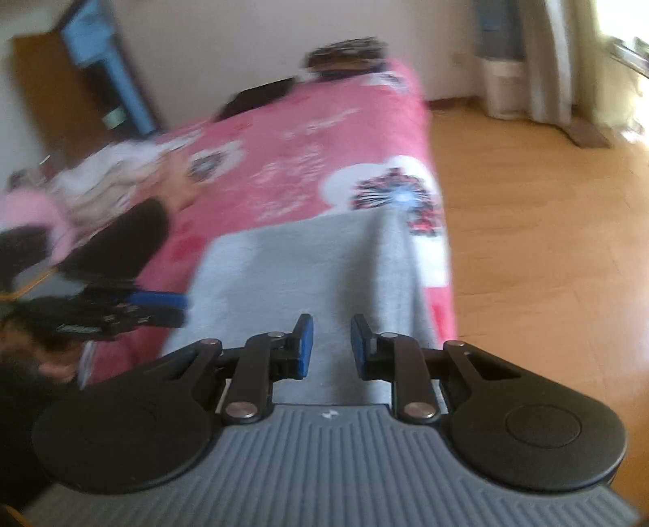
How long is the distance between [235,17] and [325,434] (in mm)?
2138

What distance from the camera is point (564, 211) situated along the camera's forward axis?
2.778ft

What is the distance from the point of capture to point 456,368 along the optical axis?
0.246 feet

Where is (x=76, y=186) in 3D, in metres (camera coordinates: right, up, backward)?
(-0.740, 0.197, -0.634)

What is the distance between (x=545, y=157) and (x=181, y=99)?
7.732 feet

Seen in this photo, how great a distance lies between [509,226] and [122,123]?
320.1 centimetres

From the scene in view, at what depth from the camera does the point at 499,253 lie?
83.9 cm

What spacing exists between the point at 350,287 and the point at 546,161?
1317 mm

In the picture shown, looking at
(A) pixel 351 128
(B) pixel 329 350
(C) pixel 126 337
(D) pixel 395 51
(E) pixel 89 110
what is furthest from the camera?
(E) pixel 89 110

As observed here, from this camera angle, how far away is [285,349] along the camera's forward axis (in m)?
0.096

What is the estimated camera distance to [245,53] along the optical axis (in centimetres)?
159.8

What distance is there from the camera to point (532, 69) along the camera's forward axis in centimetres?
107.0

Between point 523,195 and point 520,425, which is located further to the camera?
point 523,195

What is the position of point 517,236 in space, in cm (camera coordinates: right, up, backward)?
(61.1, 5.8, -85.6)

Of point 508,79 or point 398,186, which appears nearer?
point 398,186

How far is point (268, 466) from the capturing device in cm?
4.2

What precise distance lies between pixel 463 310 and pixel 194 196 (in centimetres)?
72.3

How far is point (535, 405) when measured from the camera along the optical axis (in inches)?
1.95

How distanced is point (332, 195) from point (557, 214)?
916mm

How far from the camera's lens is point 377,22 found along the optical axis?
136.9 centimetres

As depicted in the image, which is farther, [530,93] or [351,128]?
[530,93]

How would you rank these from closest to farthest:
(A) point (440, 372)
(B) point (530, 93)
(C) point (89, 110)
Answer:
(A) point (440, 372) → (B) point (530, 93) → (C) point (89, 110)

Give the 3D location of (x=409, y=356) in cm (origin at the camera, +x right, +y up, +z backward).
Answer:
(2.3, -2.9, -8.1)
